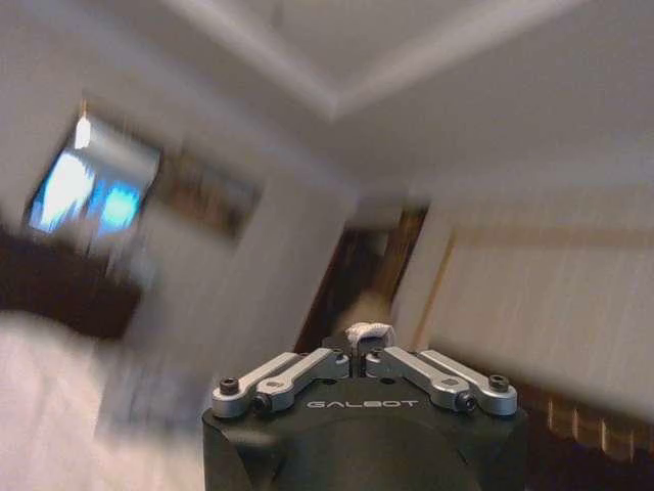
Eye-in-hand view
<question>How far off is the spot at column 105, row 232 from whoever took this picture?
A: 1.73m B: 2.86m</question>
<answer>B</answer>
<question>The spot at column 339, row 209 vs the spot at column 544, row 330: how much deeper into the scene is the first?
A: 2.18m B: 1.04m</question>
<answer>A</answer>
<question>Distance, the spot at column 42, row 412 to the spot at column 556, row 272?
A: 8.78m B: 5.61m C: 3.59m D: 2.29m</question>
<answer>D</answer>
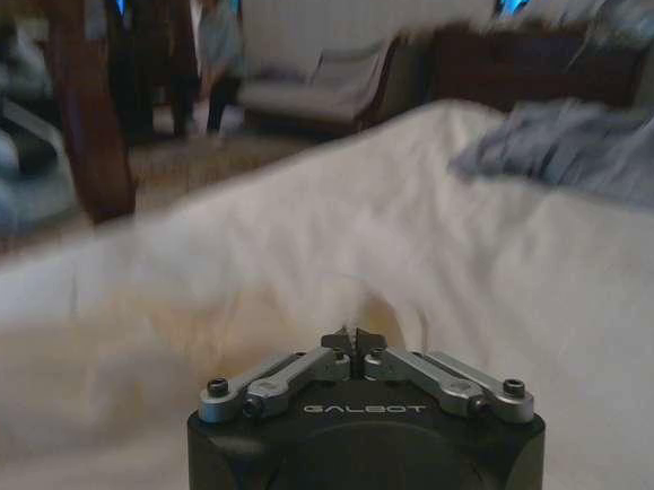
<question>How far off is the spot at column 207, row 124 from whoever took this picture?
A: 1.70m B: 3.59m</question>
<answer>B</answer>
<question>The spot at column 61, row 0 vs the spot at column 79, row 373: how much deeper into the scene is the first?
A: 0.33m B: 0.57m</question>
<answer>A</answer>
<question>Distance, the spot at column 343, row 151 to the spot at column 207, row 124?
A: 5.05m B: 2.87m</question>
<answer>B</answer>
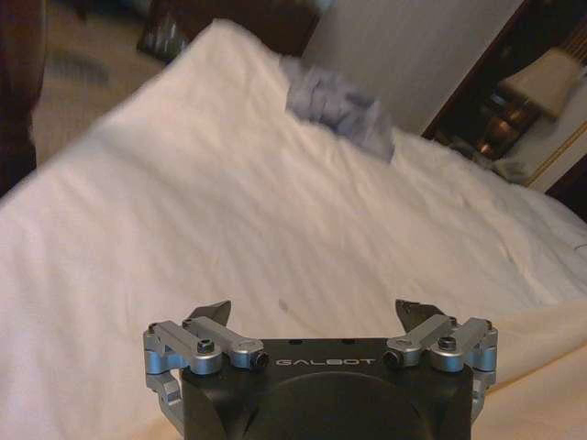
<question>How far off is the spot at column 529, row 54 from whoever took this picture?
A: 5.51m B: 3.11m</question>
<answer>B</answer>
<question>The spot at column 45, row 141 vs the spot at column 82, row 166: how much deeper into the scene is the first?
A: 1.83m B: 0.92m</question>
<answer>B</answer>
<question>Distance, the spot at column 310, row 104 to the spot at column 63, row 76?
A: 1.46m B: 2.95m C: 0.72m D: 0.35m</question>
<answer>A</answer>
